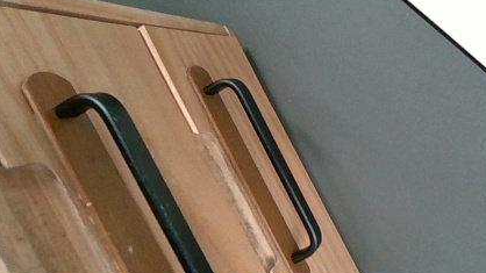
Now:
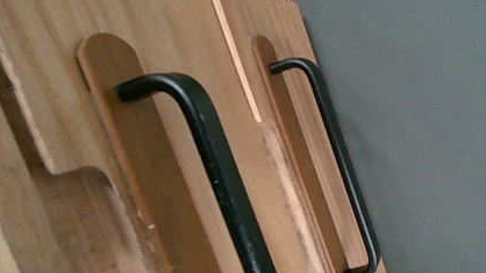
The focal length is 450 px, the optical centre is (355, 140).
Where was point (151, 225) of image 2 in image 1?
[89, 203]
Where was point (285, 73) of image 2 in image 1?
[221, 94]
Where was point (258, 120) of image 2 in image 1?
[196, 132]
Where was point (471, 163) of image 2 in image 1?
[408, 150]
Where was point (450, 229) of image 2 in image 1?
[401, 213]
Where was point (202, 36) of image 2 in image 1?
[137, 70]
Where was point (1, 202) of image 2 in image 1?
out of view
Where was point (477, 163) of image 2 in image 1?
[413, 149]
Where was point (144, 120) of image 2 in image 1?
[80, 131]
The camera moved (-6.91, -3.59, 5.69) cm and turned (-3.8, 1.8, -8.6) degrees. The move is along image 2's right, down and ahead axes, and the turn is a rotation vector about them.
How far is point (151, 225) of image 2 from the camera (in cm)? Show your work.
In image 1: (89, 203)
Lens distortion: small
Corrected for the turn = (89, 203) rotated by (3.8, -1.8, 8.6) degrees = (66, 132)
Parallax in y = 132 - 225 = -93 px
Pixels from centre = 132 - 140 = -8 px
Depth = (focal length · move down - pixels from centre · move ahead) / parallax = (450 · (-3.59) - (-8) · 5.69) / (-93) = (-1615.5 - (-45.52)) / (-93) = -1569.98 / (-93) = 16.9 cm
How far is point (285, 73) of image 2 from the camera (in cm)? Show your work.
In image 1: (221, 94)
Lens distortion: small
Corrected for the turn = (221, 94) rotated by (3.8, -1.8, 8.6) degrees = (215, 42)
Parallax in x = 215 - 285 = -70 px
Pixels from centre = 215 - 355 = -140 px
Depth = (focal length · move right - pixels from centre · move ahead) / parallax = (450 · (-6.91) - (-140) · 5.69) / (-70) = (-3109.5 - (-796.6)) / (-70) = -2312.9 / (-70) = 33.0 cm
